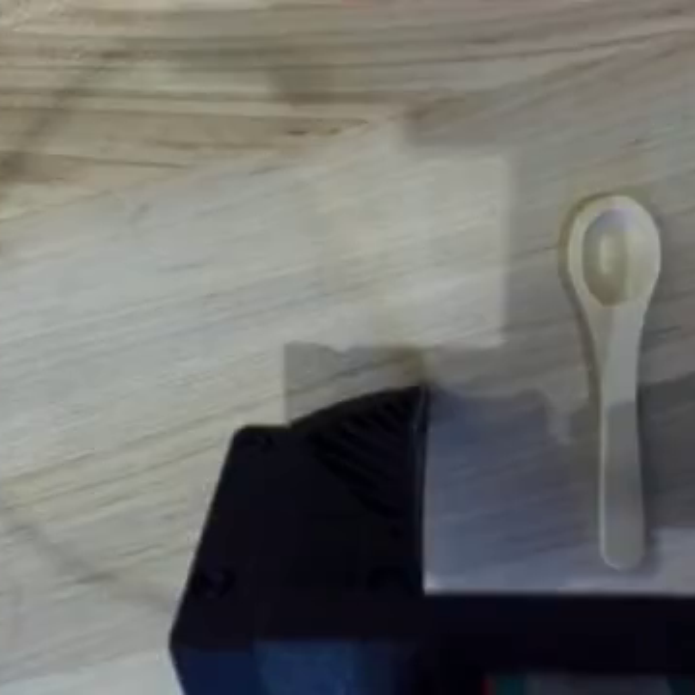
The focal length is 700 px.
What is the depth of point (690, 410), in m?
0.210
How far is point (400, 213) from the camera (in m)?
0.196
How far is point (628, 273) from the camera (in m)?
0.198
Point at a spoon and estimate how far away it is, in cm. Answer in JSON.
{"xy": [612, 244], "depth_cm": 19.7}
